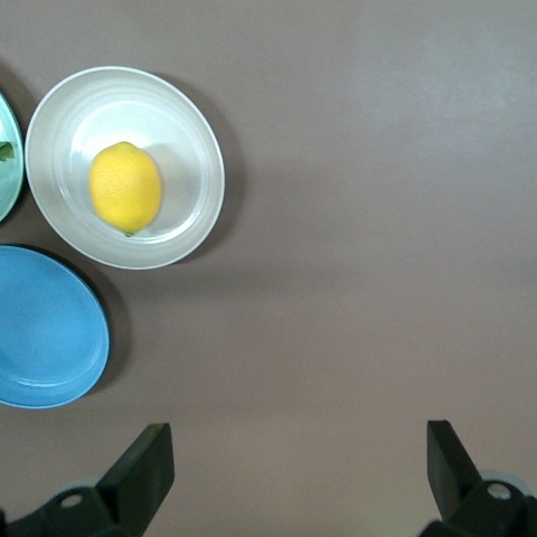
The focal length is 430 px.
If the lemon swapped spots with whatever lies at the centre of the frame, would the centre item head right or left?
a. left
b. right
Answer:
a
After a horizontal flip (left swapped with right), which half of the image would the plate @ <39, 340> be in, right or left?
a. left
b. right
Answer:
b
